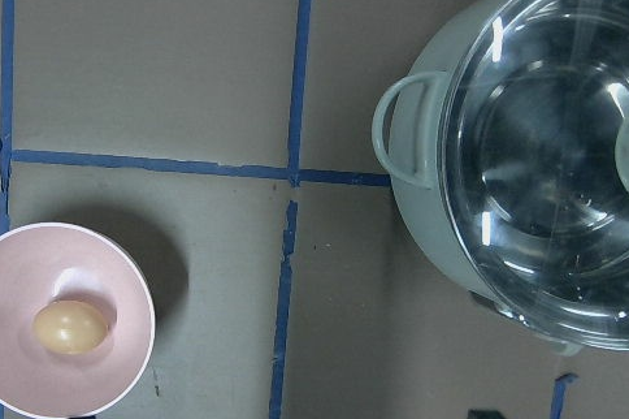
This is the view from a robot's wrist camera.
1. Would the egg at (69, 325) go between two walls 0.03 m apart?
No.
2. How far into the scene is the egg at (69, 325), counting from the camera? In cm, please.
Roughly 47.7 cm from the viewpoint.
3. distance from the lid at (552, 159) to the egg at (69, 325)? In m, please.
0.390 m or so.
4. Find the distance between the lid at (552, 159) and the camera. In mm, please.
Maybe 448 mm.
